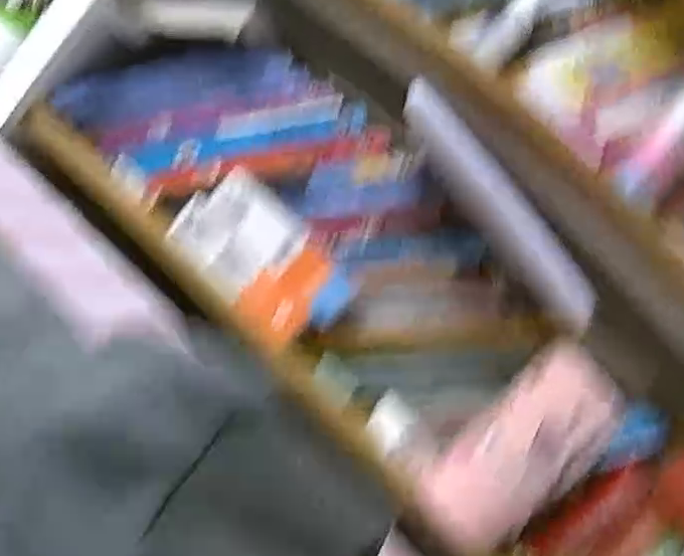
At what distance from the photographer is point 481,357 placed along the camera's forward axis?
2.109 feet

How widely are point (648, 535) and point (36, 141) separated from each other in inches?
27.52

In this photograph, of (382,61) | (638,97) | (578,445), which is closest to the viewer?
(578,445)

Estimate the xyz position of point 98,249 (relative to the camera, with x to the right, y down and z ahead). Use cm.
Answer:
(-19.8, -2.6, 59.5)

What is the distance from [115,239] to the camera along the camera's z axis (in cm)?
67.7

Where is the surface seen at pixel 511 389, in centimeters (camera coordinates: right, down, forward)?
(13.6, 8.3, 58.5)

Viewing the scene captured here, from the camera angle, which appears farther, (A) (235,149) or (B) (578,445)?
(A) (235,149)

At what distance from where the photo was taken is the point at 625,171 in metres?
0.606

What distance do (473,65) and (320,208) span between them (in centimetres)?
19.1

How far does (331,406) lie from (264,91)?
304mm

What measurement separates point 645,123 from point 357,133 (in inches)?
10.42

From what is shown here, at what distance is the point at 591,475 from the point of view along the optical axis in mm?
626

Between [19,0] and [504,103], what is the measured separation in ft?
1.950

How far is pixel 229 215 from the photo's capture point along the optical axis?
0.634m

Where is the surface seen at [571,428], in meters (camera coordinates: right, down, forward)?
(0.178, 0.106, 0.547)

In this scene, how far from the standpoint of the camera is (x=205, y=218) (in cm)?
63.7

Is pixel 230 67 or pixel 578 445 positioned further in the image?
pixel 230 67

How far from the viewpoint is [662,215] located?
24.83 inches

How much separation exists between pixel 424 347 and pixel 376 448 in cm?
10.7

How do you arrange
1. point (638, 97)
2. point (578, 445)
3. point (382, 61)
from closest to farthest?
point (578, 445)
point (638, 97)
point (382, 61)

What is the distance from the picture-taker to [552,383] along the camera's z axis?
21.88 inches

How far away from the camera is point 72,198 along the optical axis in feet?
2.245

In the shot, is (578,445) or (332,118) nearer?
(578,445)
